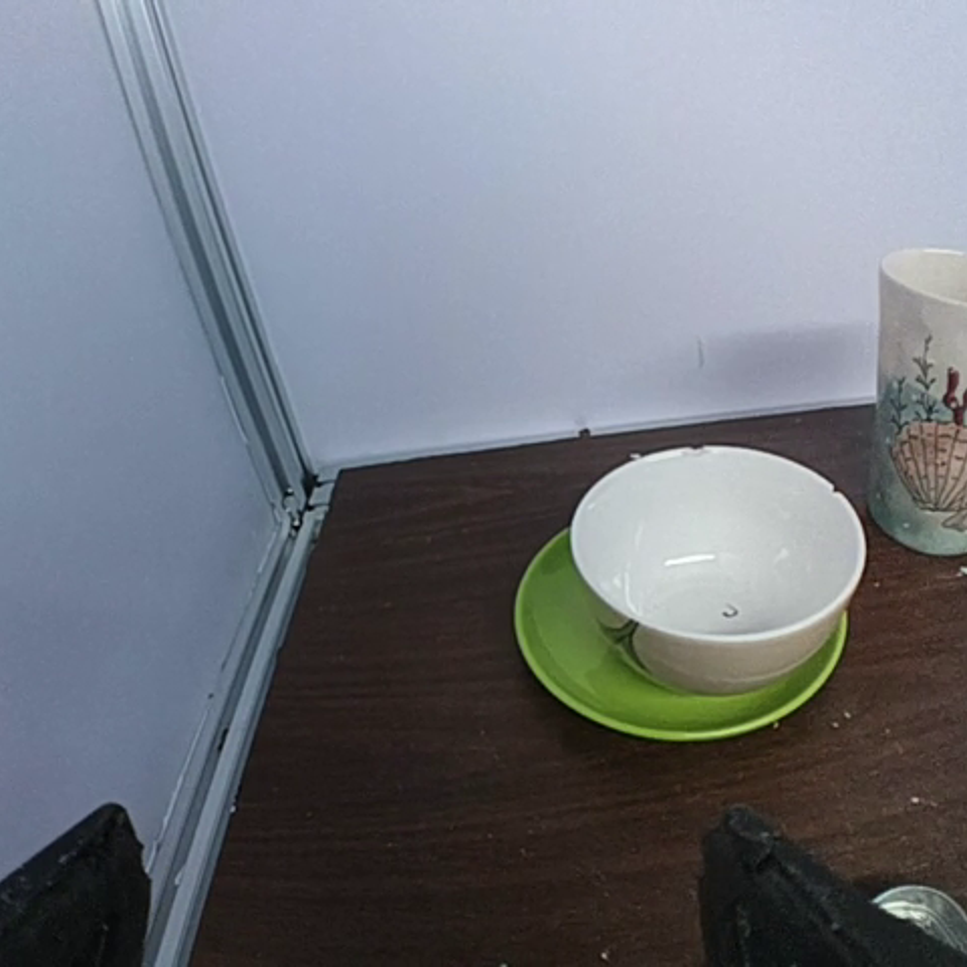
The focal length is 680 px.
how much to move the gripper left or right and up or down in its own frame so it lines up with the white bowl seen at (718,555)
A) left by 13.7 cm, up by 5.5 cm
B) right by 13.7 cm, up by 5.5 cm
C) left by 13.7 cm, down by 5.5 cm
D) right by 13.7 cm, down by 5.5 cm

D) right by 13.7 cm, down by 5.5 cm

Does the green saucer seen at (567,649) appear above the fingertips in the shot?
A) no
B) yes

B) yes

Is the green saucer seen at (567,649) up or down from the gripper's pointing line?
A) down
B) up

A) down

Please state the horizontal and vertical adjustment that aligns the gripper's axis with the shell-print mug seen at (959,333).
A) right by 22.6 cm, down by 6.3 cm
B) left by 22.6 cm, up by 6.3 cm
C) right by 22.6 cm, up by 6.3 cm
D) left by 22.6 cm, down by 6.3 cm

C) right by 22.6 cm, up by 6.3 cm

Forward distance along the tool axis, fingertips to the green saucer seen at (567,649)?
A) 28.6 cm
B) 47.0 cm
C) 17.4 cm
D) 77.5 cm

C) 17.4 cm

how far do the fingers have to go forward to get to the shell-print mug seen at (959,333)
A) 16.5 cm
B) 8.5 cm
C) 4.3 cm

A) 16.5 cm

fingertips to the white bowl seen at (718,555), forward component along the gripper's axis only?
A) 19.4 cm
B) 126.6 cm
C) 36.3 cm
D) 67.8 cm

A) 19.4 cm

